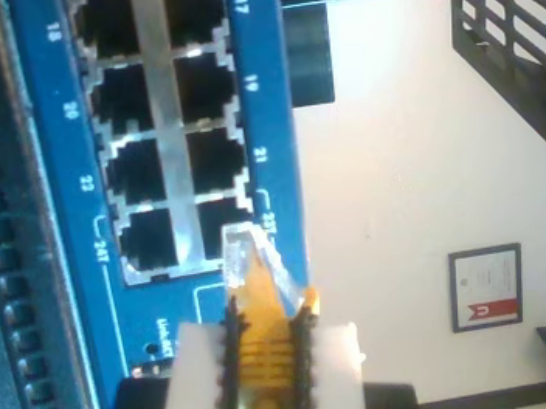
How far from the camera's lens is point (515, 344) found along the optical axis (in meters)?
4.38

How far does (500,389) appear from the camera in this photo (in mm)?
4461

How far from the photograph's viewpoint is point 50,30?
151 mm

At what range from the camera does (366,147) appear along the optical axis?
138.42 inches

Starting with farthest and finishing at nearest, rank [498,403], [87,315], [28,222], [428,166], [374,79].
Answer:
[498,403]
[428,166]
[374,79]
[87,315]
[28,222]

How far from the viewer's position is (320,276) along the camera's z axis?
151.87 inches

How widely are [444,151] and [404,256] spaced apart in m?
0.53

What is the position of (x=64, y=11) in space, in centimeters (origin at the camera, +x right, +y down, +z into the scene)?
(-3.4, -3.1, 15.1)

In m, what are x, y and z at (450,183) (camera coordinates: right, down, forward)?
(0.694, -0.082, 3.697)

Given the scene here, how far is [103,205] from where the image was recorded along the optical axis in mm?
168

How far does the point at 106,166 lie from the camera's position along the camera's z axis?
6.51 inches

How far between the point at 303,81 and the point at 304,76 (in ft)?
0.06

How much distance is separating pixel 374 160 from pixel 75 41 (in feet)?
11.25

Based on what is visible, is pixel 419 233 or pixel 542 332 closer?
pixel 419 233

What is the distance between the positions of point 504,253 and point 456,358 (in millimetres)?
544

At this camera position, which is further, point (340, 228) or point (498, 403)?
point (498, 403)

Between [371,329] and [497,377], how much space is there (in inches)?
29.15

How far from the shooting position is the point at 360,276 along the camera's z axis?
3.92m

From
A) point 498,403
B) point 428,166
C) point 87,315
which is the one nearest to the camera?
point 87,315

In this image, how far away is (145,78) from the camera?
159mm

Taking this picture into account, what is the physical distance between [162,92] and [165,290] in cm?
4.0

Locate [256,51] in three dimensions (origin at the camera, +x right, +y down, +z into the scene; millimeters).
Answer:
(-3, -26, 159)

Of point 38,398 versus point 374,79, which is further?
point 374,79
